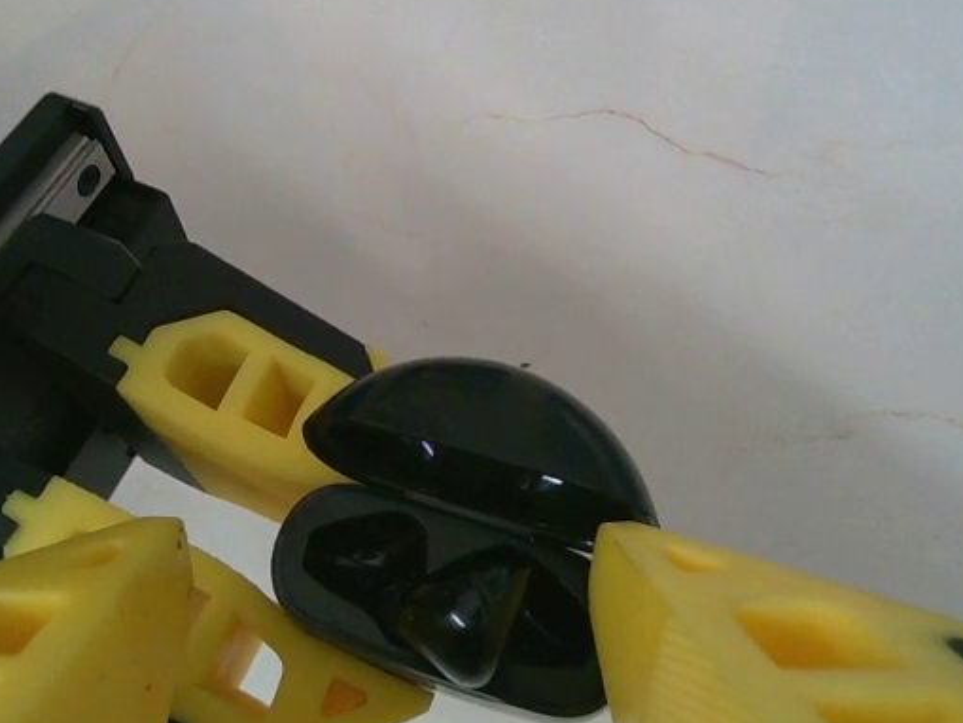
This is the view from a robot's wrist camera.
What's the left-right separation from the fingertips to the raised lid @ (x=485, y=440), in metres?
Right by 0.012 metres
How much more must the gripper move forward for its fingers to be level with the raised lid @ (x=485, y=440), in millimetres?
7 millimetres
